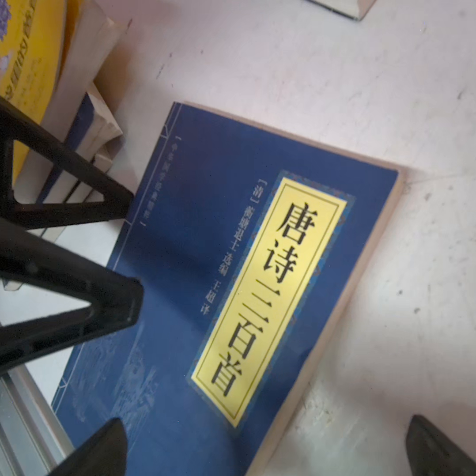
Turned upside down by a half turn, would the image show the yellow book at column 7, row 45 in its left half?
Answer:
no
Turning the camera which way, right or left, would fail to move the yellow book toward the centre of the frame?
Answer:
right
